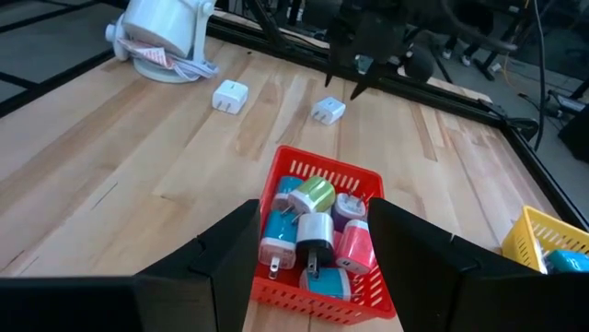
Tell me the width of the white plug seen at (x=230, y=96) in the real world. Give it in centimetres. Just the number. 4.3
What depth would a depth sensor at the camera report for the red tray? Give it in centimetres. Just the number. 31.5
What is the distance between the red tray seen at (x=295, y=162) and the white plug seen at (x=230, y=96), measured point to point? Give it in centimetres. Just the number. 16.7
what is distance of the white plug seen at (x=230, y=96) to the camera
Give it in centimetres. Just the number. 42.0
